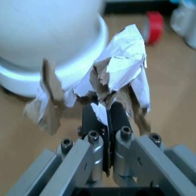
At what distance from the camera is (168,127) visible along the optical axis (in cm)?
34.5

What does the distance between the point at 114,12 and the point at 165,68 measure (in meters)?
0.336

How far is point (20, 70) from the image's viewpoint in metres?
0.303

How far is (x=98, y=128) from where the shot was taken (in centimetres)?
10.6

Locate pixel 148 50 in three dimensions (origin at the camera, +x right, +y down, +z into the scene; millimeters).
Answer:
(190, -134, 512)

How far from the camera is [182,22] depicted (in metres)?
0.548

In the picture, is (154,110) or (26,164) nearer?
(26,164)

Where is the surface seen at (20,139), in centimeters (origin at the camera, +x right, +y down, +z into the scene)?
(-18.8, 7.5, 30.1)

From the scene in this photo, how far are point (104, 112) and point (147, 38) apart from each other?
0.471 metres

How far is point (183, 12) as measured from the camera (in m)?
0.536

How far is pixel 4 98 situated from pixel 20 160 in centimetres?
16.8

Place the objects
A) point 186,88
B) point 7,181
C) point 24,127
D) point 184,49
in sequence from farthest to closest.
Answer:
1. point 184,49
2. point 186,88
3. point 24,127
4. point 7,181

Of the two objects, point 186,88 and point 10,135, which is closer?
point 10,135

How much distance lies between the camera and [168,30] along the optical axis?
1.945ft

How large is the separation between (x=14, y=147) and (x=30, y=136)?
1.53 inches

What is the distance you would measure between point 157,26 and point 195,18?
0.160 metres

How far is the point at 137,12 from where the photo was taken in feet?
2.152

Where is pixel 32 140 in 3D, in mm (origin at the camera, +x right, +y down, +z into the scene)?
(-159, 76, 303)

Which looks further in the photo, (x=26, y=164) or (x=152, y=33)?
(x=152, y=33)

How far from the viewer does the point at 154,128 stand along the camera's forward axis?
34.2 centimetres

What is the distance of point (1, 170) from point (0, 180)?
0.016 metres

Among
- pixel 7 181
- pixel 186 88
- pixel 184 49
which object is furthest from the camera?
pixel 184 49

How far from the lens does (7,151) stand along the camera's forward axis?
28.4cm
